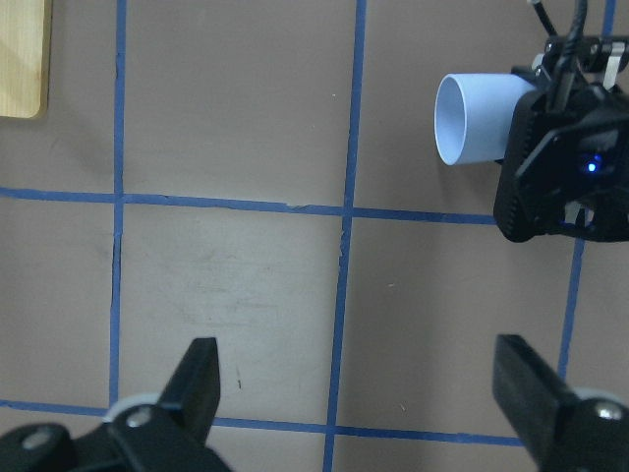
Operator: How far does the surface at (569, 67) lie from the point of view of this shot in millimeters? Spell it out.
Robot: three hundred four millimetres
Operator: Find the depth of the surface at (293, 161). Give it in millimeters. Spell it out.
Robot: four hundred sixty-seven millimetres
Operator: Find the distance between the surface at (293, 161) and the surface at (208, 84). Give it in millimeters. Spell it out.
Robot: one hundred fourteen millimetres
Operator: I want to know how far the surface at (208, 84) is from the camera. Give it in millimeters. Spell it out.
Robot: four hundred sixty-one millimetres
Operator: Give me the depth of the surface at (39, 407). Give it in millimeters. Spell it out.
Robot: five hundred two millimetres
